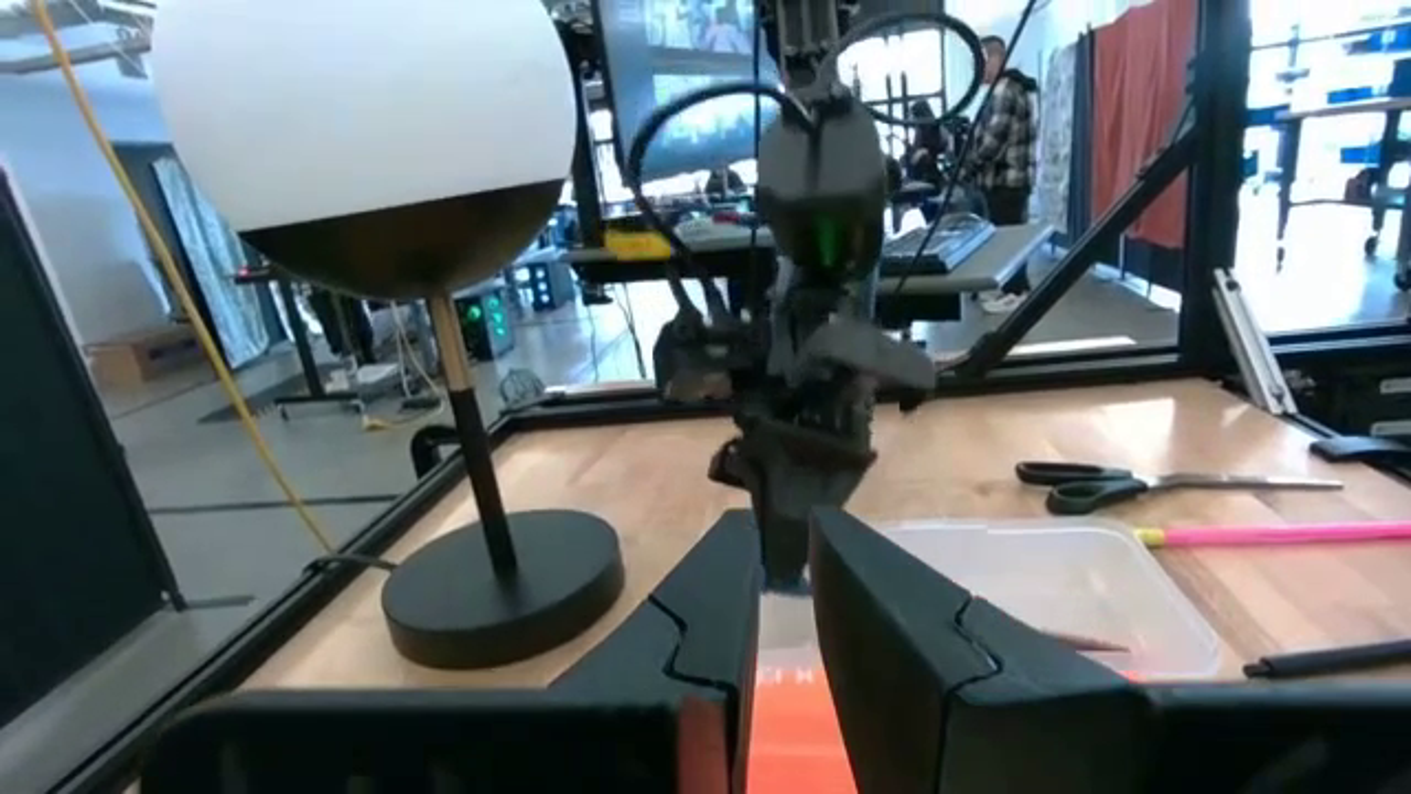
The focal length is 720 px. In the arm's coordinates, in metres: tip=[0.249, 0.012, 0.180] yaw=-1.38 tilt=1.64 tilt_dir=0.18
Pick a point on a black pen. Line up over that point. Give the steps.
Black pen: at (1359, 658)
Going straight down, the gripper lands: below the image
Gap right in the image ≈ 0.267 m
Gap up in the image ≈ 0.182 m
Image right, in the arm's axes = (cos(yaw), sin(yaw)) = (cos(-1.38), sin(-1.38)) = (0.190, -0.982)
Image up, in the arm's axes = (-sin(yaw), cos(yaw)) = (0.982, 0.190)
Move = gap right · image right + gap up · image up = 0.267 · (0.190, -0.982) + 0.182 · (0.982, 0.190) = (0.229, -0.228) m
Target = tip + move = (0.249, 0.012) + (0.229, -0.228) = (0.478, -0.216) m
Length of the move = √(0.229² + (-0.228)²) = 0.323 m
Lined up before the move (within 0.02 m)? 0.323 ≥ 0.02, so no
